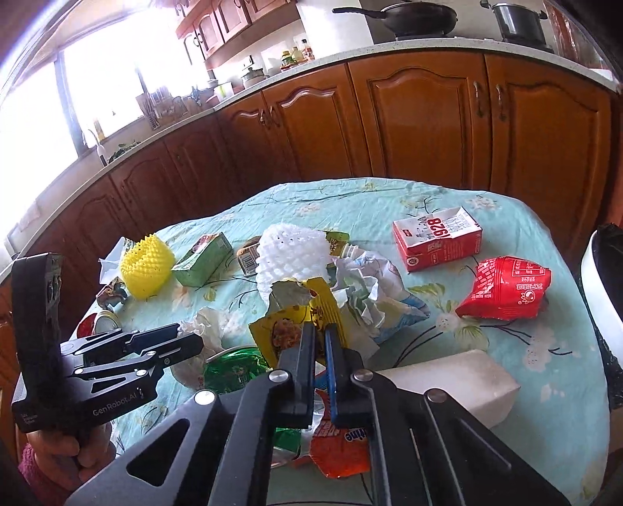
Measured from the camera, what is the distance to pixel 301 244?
166 millimetres

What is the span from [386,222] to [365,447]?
249mm

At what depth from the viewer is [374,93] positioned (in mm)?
628

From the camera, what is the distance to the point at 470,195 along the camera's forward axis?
0.288 metres

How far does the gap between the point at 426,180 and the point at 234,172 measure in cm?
111.3

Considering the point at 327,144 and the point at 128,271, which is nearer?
the point at 128,271

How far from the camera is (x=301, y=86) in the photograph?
0.746 m

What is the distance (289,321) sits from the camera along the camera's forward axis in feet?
0.447

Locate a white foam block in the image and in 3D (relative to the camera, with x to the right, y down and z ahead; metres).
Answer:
(451, 380), at (0.070, 0.059, 0.100)

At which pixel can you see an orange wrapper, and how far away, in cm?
[339, 447], 9.5 cm

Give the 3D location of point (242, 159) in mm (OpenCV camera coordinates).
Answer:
(-429, -628, 1250)

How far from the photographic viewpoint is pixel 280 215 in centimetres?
37.7

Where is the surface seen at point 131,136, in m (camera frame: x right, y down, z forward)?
(-1.191, -0.842, 1.025)

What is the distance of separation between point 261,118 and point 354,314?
115.6 centimetres

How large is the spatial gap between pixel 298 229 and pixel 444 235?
14.0cm

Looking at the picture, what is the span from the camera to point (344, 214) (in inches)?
12.88

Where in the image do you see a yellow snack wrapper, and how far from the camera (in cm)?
(289,327), 13.6 cm

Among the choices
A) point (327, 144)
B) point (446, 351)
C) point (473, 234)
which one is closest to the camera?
point (446, 351)

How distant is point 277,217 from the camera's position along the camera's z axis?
1.227ft

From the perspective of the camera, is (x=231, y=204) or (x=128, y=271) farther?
(x=231, y=204)
